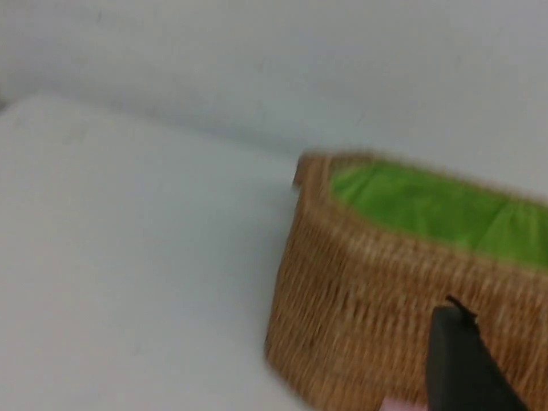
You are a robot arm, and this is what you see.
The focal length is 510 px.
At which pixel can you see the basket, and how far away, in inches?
(400, 285), 12.6 in
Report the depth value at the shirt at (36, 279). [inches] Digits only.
Not in view.
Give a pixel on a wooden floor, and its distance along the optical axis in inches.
Can't see any wooden floor.
